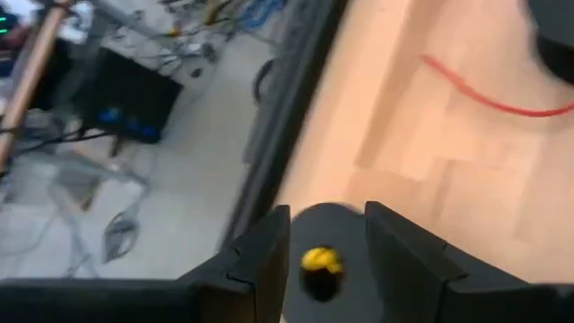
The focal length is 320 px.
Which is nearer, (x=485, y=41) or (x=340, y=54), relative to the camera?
(x=485, y=41)

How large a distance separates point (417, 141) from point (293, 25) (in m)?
0.144

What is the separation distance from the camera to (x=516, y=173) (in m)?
0.133

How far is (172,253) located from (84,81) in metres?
1.128

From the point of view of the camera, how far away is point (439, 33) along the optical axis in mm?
178

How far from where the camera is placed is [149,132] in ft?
7.054

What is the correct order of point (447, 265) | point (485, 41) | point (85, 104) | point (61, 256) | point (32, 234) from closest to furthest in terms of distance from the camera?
point (447, 265) → point (485, 41) → point (85, 104) → point (61, 256) → point (32, 234)

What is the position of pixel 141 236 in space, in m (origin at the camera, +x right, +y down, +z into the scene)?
(-0.877, 0.451, 1.964)

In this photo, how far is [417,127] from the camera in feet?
0.559

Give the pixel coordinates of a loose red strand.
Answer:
(526, 112)

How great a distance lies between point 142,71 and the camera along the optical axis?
204.9 centimetres

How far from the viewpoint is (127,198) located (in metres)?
2.258

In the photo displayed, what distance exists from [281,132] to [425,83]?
0.096m

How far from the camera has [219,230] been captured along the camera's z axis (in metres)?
1.481

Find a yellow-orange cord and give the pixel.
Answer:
(321,264)

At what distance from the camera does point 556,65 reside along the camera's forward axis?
0.134 metres

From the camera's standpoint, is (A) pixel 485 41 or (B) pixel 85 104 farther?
(B) pixel 85 104

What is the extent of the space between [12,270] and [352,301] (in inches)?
191.06

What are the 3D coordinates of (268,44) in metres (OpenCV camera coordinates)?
(-0.095, -0.600, 1.645)
